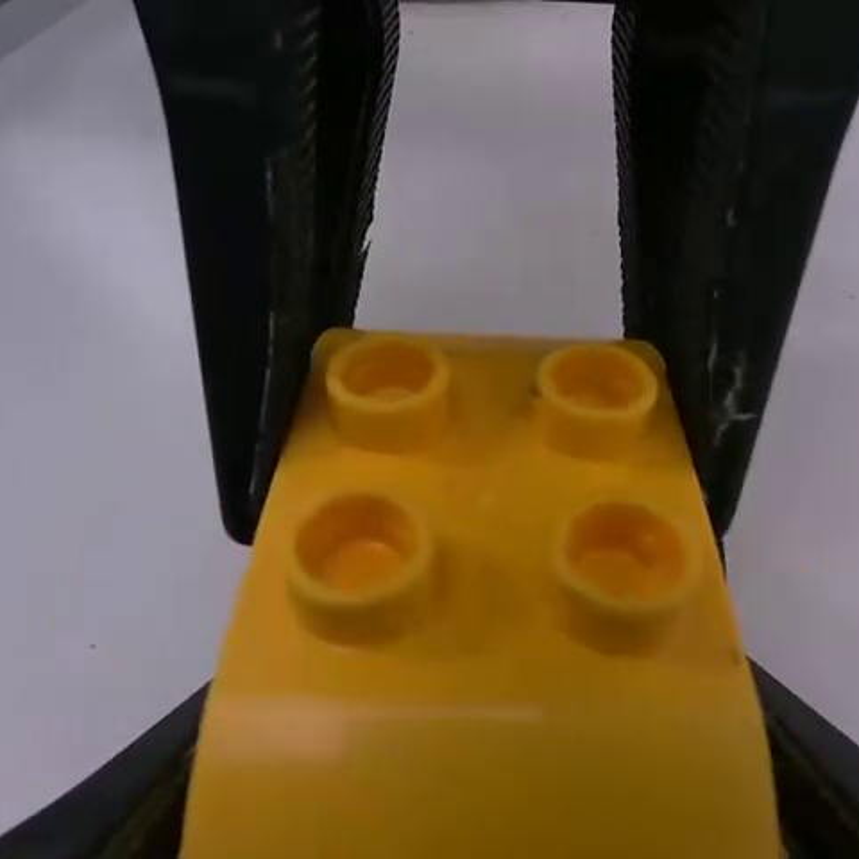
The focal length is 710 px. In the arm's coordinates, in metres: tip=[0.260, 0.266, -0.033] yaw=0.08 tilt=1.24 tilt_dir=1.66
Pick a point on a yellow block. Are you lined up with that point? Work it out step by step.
Yellow block: pixel (482, 663)
Going straight down, the gripper lands at: (492, 695)
Gap right in the image ~ 0.000 m
Gap up in the image ~ -0.019 m, after correcting for the viewing angle (in raw pixels, the point is above the landing spot)
Image right, in the arm's axes = (cos(yaw), sin(yaw)) = (cos(0.08), sin(0.08)) = (0.997, 0.080)
Image up, in the arm's axes = (-sin(yaw), cos(yaw)) = (-0.080, 0.997)
Move = gap right * image right + gap up * image up = 0.000 * (0.997, 0.080) + (-0.019) * (-0.080, 0.997) = (0.002, -0.019) m
New position = tip + move = (0.260, 0.266) + (0.002, -0.019) = (0.262, 0.247) m
Distance to move = sqrt(0.002**2 + (-0.019)**2) = 0.019 m
Lined up (within 0.02 m)? 0.019 < 0.02, so yes
